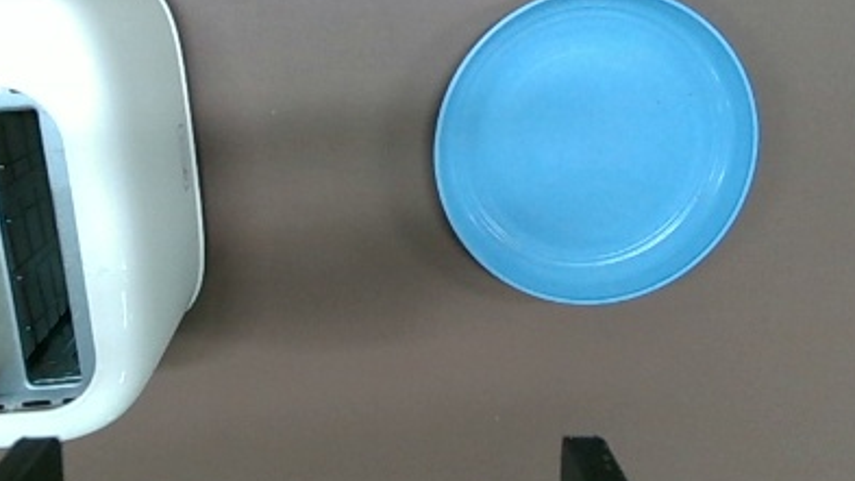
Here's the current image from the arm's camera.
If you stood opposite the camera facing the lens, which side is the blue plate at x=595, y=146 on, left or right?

Left

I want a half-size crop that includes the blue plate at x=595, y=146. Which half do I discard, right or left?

Left

